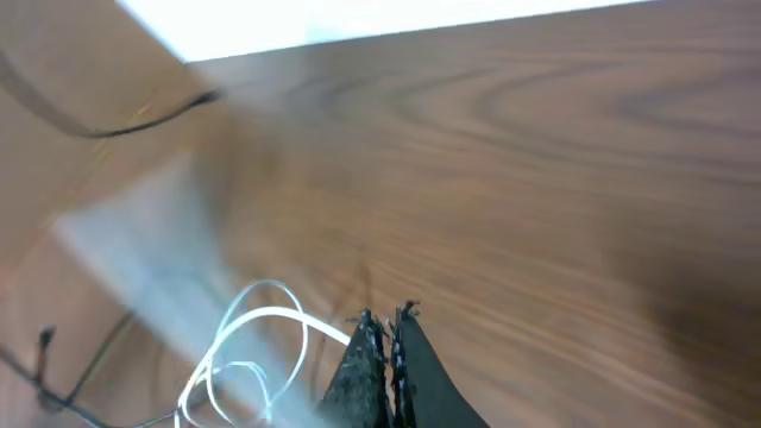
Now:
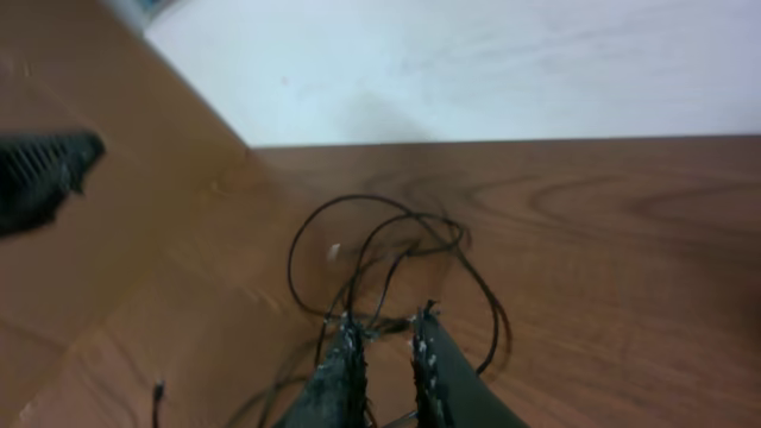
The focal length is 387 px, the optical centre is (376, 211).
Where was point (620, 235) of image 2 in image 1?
[594, 151]
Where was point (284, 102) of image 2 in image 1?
out of view
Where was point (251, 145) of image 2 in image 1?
[185, 59]
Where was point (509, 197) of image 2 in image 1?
[448, 102]
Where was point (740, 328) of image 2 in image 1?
out of view
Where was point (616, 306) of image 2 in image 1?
[571, 262]
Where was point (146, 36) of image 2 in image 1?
out of view
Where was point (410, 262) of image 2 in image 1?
[314, 194]
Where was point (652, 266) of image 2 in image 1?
[637, 200]
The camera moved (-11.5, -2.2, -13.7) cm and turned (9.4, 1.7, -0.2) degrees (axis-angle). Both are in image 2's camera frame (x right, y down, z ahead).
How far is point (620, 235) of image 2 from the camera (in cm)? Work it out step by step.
Same point in image 1: (594, 151)
Lens distortion: small
Without the rotation = (594, 151) rotated by (-9.4, -1.7, 0.2) degrees = (577, 216)
Parallax in x = 577 − 620 = -43 px
Pixels from centre = 577 − 376 = 201 px
Depth = (focal length × move right − pixels from centre × move ahead) / parallax = (387 × (-11.5) − 201 × (-13.7)) / (-43) = (-4450.5 − (-2753.7)) / (-43) = -1696.8 / (-43) = 39.5 cm
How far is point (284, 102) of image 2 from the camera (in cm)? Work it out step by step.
Same point in image 1: out of view, so can't triangulate
Depth ≈ 78.2 cm
